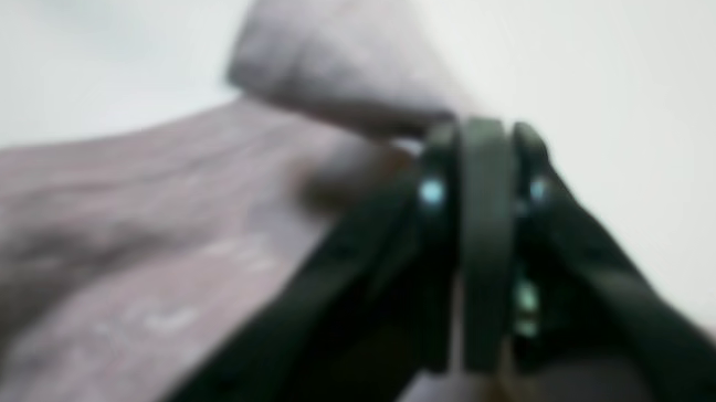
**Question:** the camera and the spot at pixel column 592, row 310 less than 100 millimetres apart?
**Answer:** Yes.

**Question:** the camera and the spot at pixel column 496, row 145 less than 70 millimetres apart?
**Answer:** No.

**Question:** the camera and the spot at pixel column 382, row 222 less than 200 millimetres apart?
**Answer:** Yes.

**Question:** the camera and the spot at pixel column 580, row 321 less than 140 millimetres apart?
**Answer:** Yes.

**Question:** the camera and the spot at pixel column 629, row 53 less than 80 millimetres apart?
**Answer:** No.

